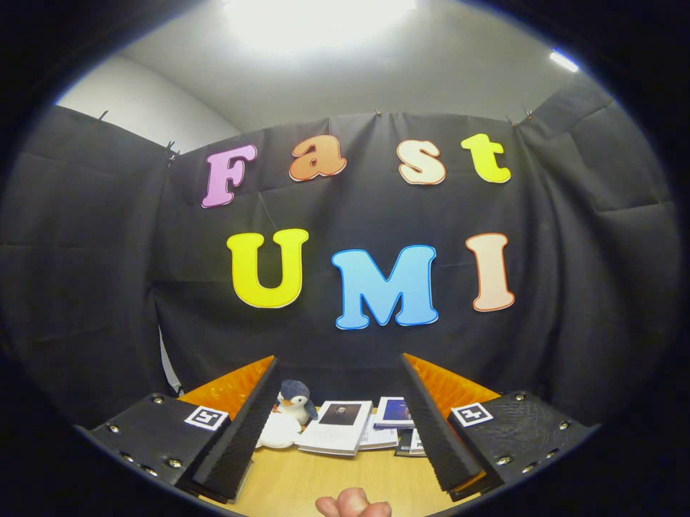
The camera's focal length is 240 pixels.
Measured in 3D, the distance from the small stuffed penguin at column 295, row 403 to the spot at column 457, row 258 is 0.744m.
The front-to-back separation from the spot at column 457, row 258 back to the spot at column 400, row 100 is 1.232m.
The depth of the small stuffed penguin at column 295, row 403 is 0.545m.
